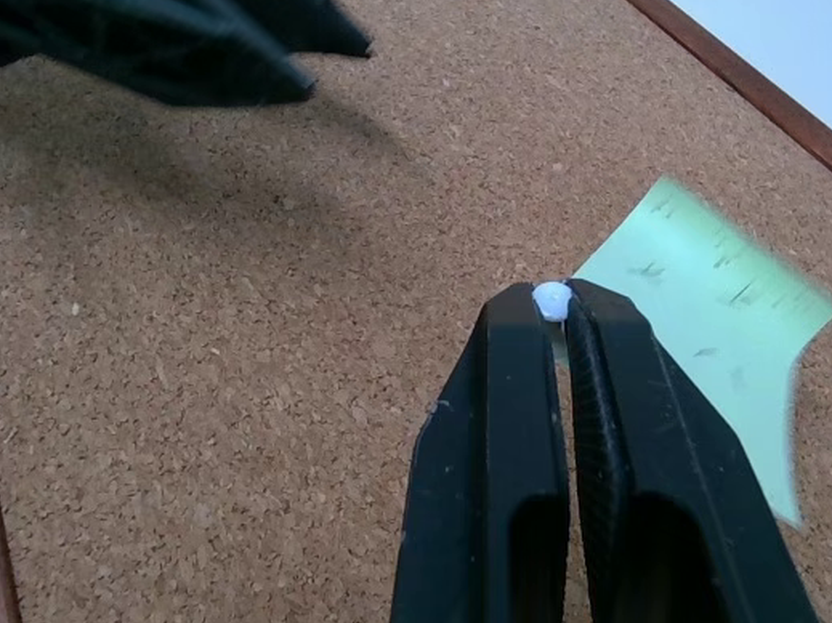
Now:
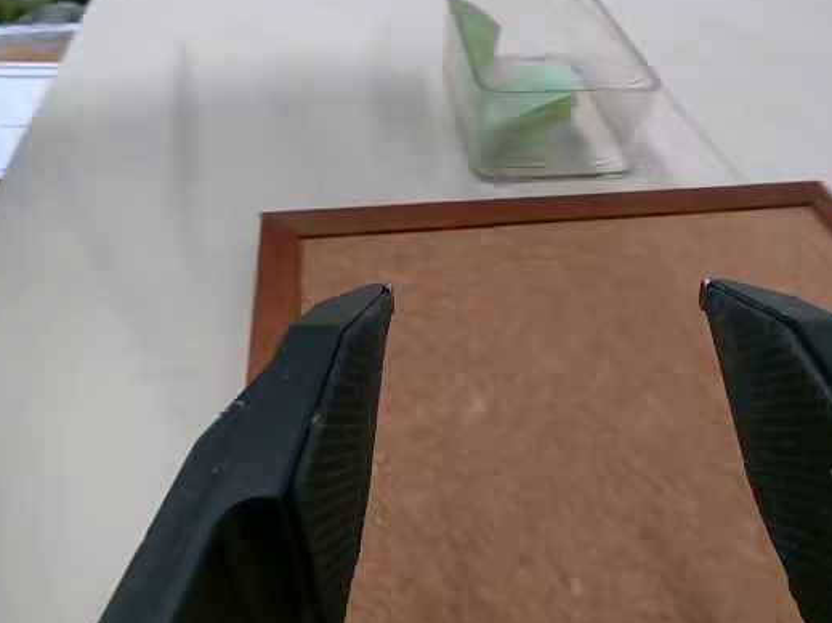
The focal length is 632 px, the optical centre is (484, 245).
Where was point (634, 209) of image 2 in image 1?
out of view
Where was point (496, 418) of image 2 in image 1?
hidden
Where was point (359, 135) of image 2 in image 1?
out of view
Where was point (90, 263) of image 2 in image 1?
out of view
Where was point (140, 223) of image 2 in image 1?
out of view
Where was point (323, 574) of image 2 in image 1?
on the gripper
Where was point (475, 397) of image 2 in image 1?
hidden
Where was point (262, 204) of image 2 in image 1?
out of view
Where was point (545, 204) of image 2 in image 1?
out of view
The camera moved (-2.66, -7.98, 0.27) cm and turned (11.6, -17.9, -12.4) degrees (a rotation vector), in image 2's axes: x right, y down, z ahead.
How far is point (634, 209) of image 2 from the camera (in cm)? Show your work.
Same point in image 1: out of view, so can't triangulate
Estimated depth ~ 31.8 cm
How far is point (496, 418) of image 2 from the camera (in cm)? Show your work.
Same point in image 1: hidden, so can't triangulate
Estimated depth ~ 22.4 cm
